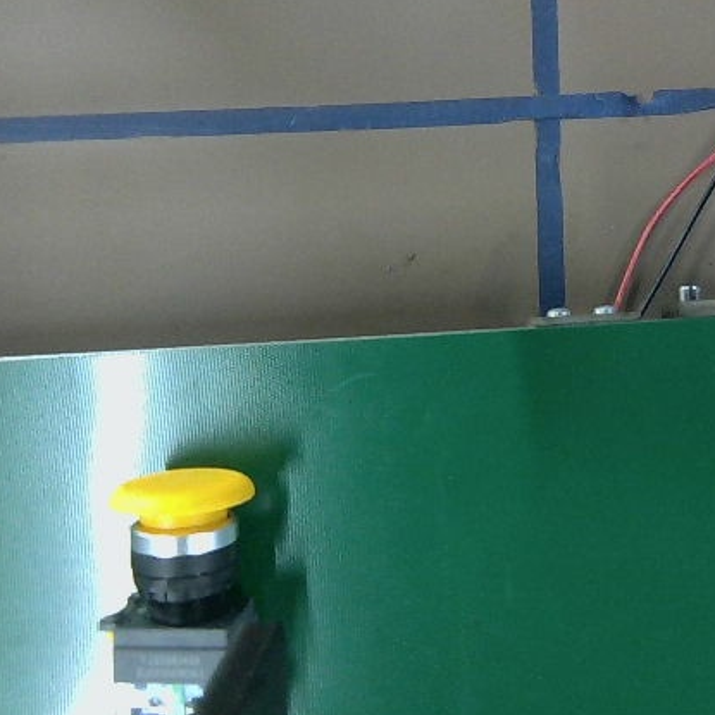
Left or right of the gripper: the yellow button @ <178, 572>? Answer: left
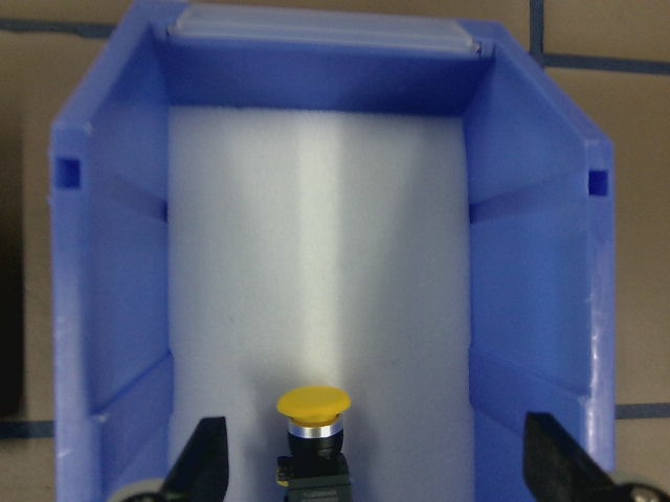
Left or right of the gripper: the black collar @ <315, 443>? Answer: left
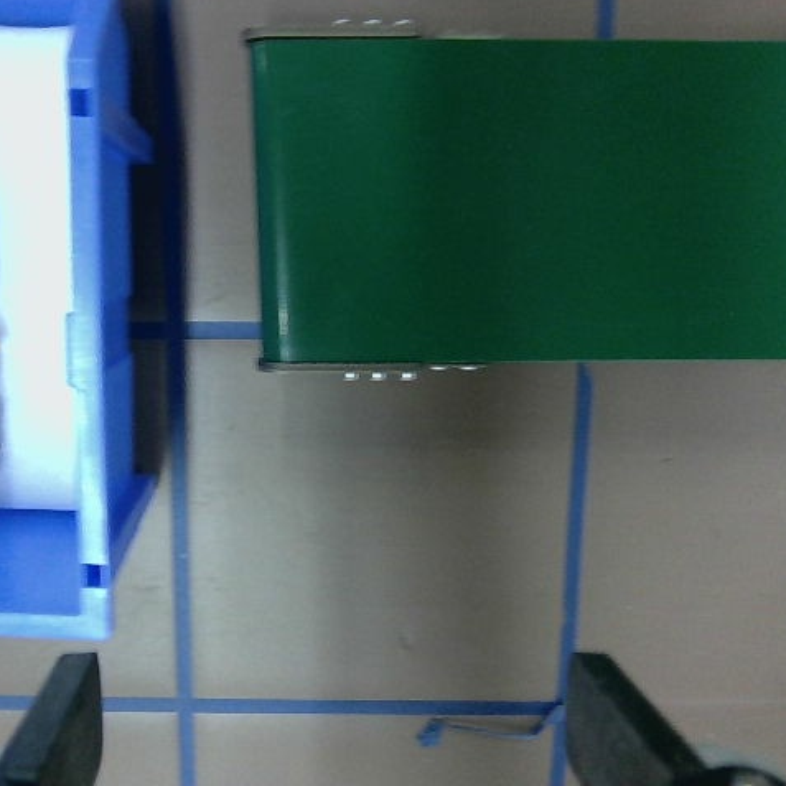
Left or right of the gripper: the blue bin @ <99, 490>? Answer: left
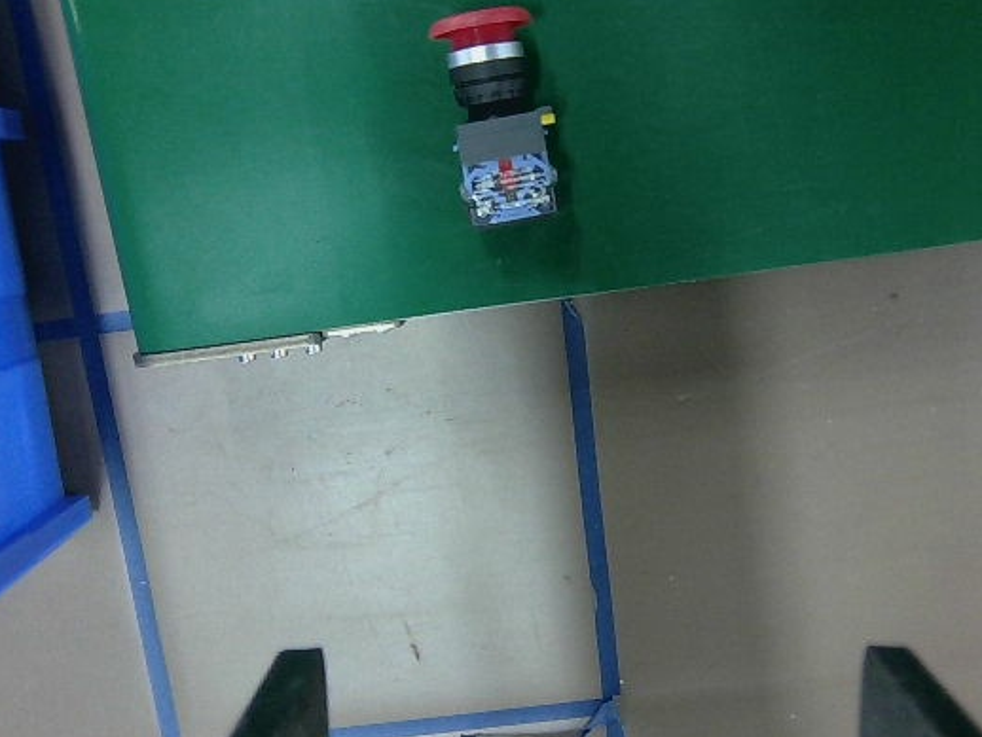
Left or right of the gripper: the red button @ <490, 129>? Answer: left
